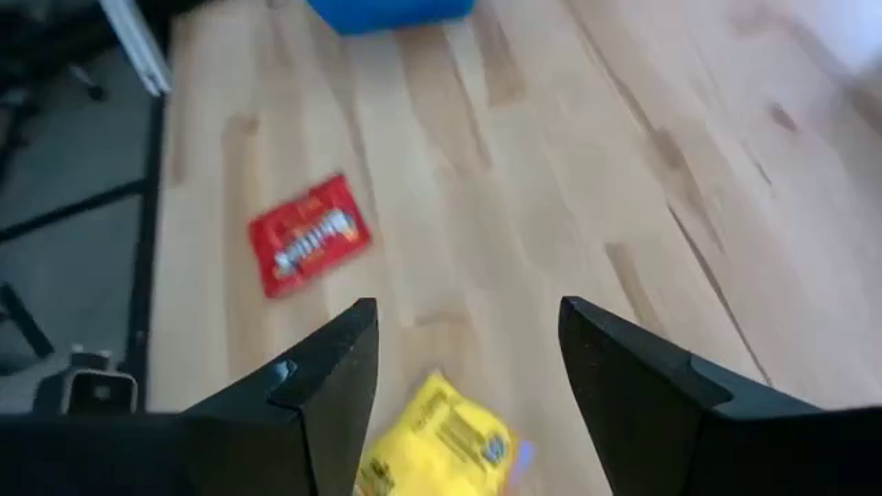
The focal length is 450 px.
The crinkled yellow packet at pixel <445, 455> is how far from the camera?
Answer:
Maybe 213 mm.
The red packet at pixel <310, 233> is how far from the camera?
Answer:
Maybe 315 mm.
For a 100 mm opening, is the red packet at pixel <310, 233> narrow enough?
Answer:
yes
